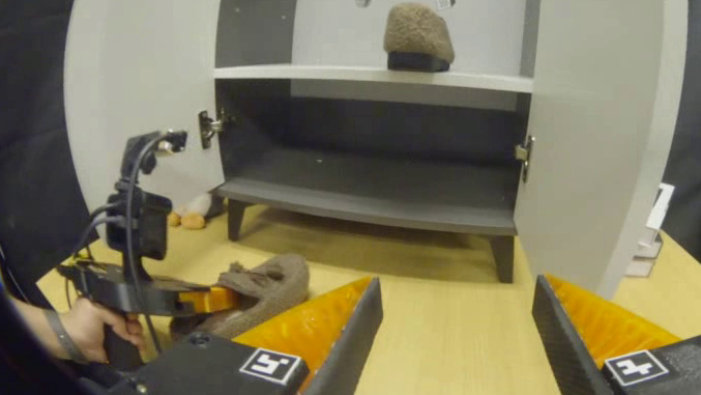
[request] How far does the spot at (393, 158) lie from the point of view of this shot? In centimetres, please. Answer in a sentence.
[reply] The spot at (393, 158) has a depth from the camera of 60.7 cm.
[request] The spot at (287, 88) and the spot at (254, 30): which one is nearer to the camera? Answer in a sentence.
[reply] Comparing the spot at (287, 88) with the spot at (254, 30), the nearer to the camera is the spot at (254, 30).
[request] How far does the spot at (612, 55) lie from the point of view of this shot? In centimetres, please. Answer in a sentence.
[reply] The distance between the lens and the spot at (612, 55) is 12.4 cm.
